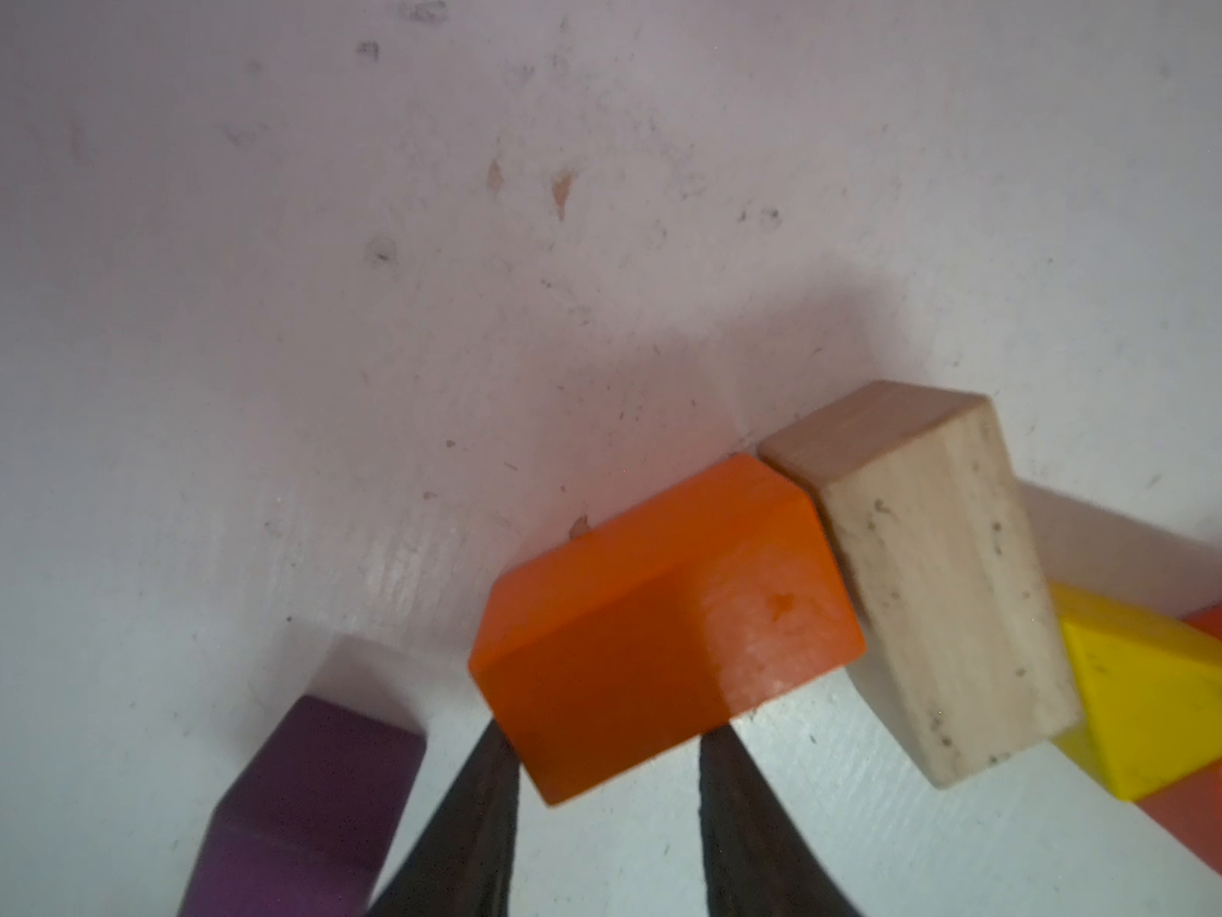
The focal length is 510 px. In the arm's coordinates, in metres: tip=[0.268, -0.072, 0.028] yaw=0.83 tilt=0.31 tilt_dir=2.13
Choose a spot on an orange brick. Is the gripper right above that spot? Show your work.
Orange brick: at (661, 618)
Where the gripper would land: (602, 741)
Error right in the picture ≈ 0.008 m
Error up in the picture ≈ 0.028 m
Picture right, in the arm's axes = (cos(yaw), sin(yaw)) = (cos(0.83), sin(0.83)) = (0.675, 0.738)
Picture up, in the arm's axes = (-sin(yaw), cos(yaw)) = (-0.738, 0.675)
Move = error right × picture right + error up × picture up = 0.008 × (0.675, 0.738) + 0.028 × (-0.738, 0.675) = (-0.015, 0.025) m
Goal = tip + move = (0.268, -0.072) + (-0.015, 0.025) = (0.253, -0.047) m
Length of the move = √((-0.015)² + 0.025²) = 0.029 m
Lined up (within 0.02 m)? 0.029 ≥ 0.02, so no
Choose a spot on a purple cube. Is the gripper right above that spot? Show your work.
Purple cube: at (320, 786)
Where the gripper would land: (602, 741)
Error right in the picture ≈ -0.052 m
Error up in the picture ≈ -0.007 m
Picture right, in the arm's axes = (cos(yaw), sin(yaw)) = (cos(0.83), sin(0.83)) = (0.675, 0.738)
Picture up, in the arm's axes = (-sin(yaw), cos(yaw)) = (-0.738, 0.675)
Move = error right × picture right + error up × picture up = -0.052 × (0.675, 0.738) + (-0.007) × (-0.738, 0.675) = (-0.030, -0.043) m
Goal = tip + move = (0.268, -0.072) + (-0.030, -0.043) = (0.238, -0.115) m
Length of the move = √((-0.030)² + (-0.043)²) = 0.052 m
Lined up (within 0.02 m)? 0.052 ≥ 0.02, so no
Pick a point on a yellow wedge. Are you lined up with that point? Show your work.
Yellow wedge: at (1169, 706)
Where the gripper would land: (602, 741)
Error right in the picture ≈ 0.099 m
Error up in the picture ≈ 0.009 m
Picture right, in the arm's axes = (cos(yaw), sin(yaw)) = (cos(0.83), sin(0.83)) = (0.675, 0.738)
Picture up, in the arm's axes = (-sin(yaw), cos(yaw)) = (-0.738, 0.675)
Move = error right × picture right + error up × picture up = 0.099 × (0.675, 0.738) + 0.009 × (-0.738, 0.675) = (0.060, 0.079) m
Goal = tip + move = (0.268, -0.072) + (0.060, 0.079) = (0.328, 0.007) m
Length of the move = √(0.060² + 0.079²) = 0.099 m
Lined up (within 0.02 m)? 0.099 ≥ 0.02, so no
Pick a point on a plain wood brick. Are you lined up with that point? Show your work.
Plain wood brick: at (939, 588)
Where the gripper would land: (602, 741)
Error right in the picture ≈ 0.054 m
Error up in the picture ≈ 0.032 m
Picture right, in the arm's axes = (cos(yaw), sin(yaw)) = (cos(0.83), sin(0.83)) = (0.675, 0.738)
Picture up, in the arm's axes = (-sin(yaw), cos(yaw)) = (-0.738, 0.675)
Move = error right × picture right + error up × picture up = 0.054 × (0.675, 0.738) + 0.032 × (-0.738, 0.675) = (0.013, 0.061) m
Goal = tip + move = (0.268, -0.072) + (0.013, 0.061) = (0.281, -0.011) m
Length of the move = √(0.013² + 0.061²) = 0.062 m
Lined up (within 0.02 m)? 0.062 ≥ 0.02, so no
